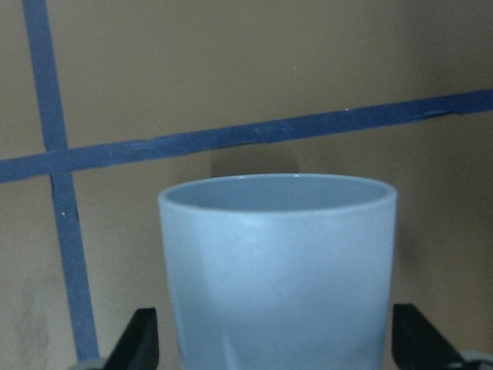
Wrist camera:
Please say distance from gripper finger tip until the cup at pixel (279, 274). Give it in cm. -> 5.3
